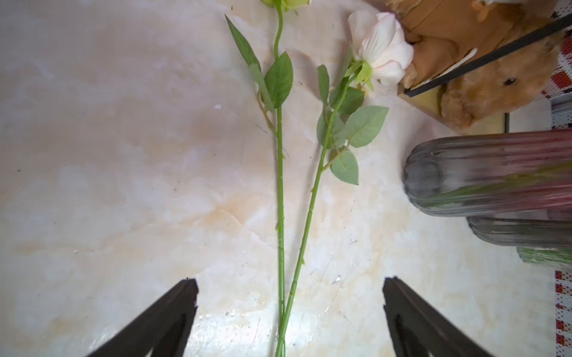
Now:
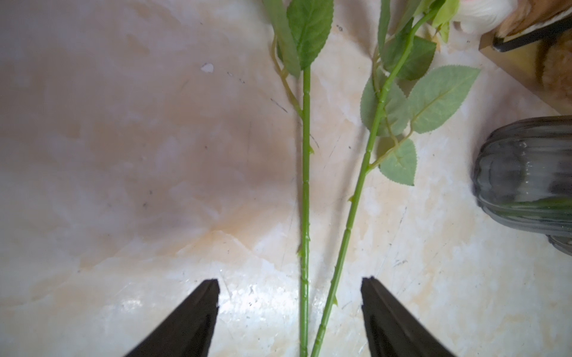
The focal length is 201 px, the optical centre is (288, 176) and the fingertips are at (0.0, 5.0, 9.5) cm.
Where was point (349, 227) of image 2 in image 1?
[310, 210]
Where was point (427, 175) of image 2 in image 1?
[368, 178]
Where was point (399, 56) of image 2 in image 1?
[339, 99]
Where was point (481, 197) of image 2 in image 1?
[410, 195]
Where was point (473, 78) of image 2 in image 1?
[385, 112]
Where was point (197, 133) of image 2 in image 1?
[210, 145]
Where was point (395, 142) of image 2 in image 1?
[337, 152]
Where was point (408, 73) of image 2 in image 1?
[347, 110]
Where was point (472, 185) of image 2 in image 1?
[403, 186]
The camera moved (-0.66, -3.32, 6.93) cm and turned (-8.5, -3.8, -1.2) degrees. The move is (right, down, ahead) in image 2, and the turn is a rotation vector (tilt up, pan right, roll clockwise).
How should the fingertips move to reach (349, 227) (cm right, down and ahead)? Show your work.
Match in image 1: (310, 210)
Lens distortion: small
Without the rotation = (310, 210) rotated by (8.5, 3.8, 1.2) degrees = (323, 181)
Shift in y = 181 - 227 = -46 px
Pixels from centre = 181 - 176 = 5 px
Depth = (focal length · move down - pixels from centre · move ahead) / shift = (201 · (-3.32) - 5 · 6.93) / (-46) = (-667.32 - 34.65) / (-46) = -701.97 / (-46) = 15.3 cm
Right of the camera ≈ 4.6 cm
Down from the camera ≈ 3.7 cm
From the fingertips = (right, down, depth) - fingertips = (4.6, 3.7, 15.3) - (0.0, 5.0, 9.5) = (4.6, -1.3, 5.8) cm
Between the fingers? no
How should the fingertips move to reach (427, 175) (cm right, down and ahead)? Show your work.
Match in image 1: (368, 178)
Lens distortion: small
Without the rotation = (368, 178) rotated by (8.5, 3.8, 1.2) degrees = (385, 150)
Shift in x = 385 - 427 = -42 px
Pixels from centre = 385 - 288 = 97 px
Depth = (focal length · move right - pixels from centre · move ahead) / shift = (201 · (-0.66) - 97 · 6.93) / (-42) = (-132.66 - 672.21) / (-42) = -804.87 / (-42) = 19.2 cm
Right of the camera = (x - centre x) · depth / focal length = (427 - 288) · 19.2 / 201 = 13.3 cm
Down from the camera = (y - centre y) · depth / focal length = (175 - 176) · 19.2 / 201 = -0.1 cm
From the fingertips = (right, down, depth) - fingertips = (13.3, -0.1, 19.2) - (0.0, 5.0, 9.5) = (13.3, -5.1, 9.7) cm
Between the fingers? no
